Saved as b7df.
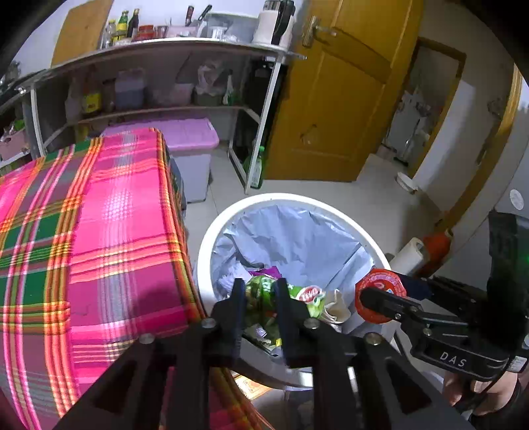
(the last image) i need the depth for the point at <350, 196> ~132.5 cm
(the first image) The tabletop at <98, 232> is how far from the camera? ~14.4 cm
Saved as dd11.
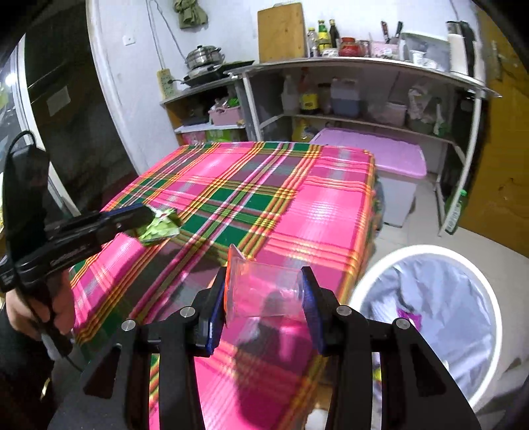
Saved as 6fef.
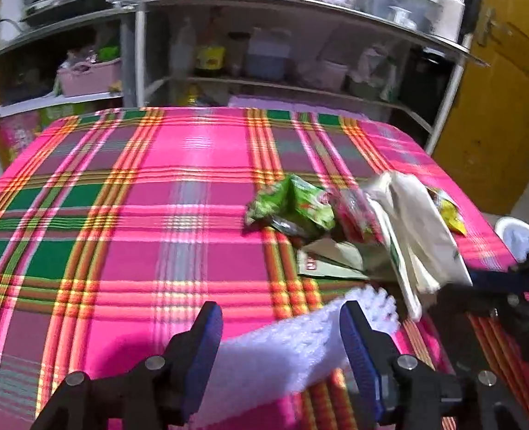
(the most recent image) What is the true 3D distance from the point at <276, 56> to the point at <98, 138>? ~86.6 cm
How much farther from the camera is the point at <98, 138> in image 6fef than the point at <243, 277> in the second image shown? 20.8 cm
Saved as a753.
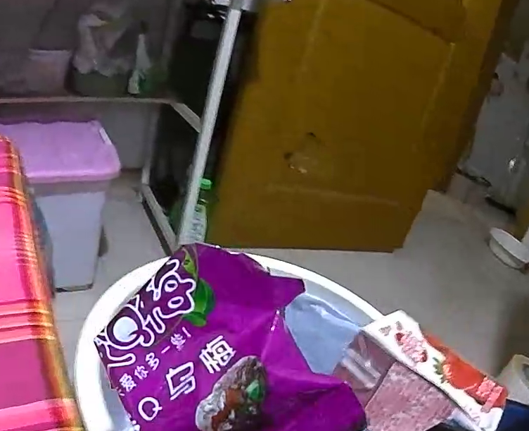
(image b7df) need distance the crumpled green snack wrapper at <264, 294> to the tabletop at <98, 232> ~15.9 cm
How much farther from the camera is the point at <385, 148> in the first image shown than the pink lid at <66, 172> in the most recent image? 158.8 cm
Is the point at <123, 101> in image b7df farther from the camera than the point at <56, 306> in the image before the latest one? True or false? true
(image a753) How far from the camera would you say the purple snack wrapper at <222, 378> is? ~9.0 cm
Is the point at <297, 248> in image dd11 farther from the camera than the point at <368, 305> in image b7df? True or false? true
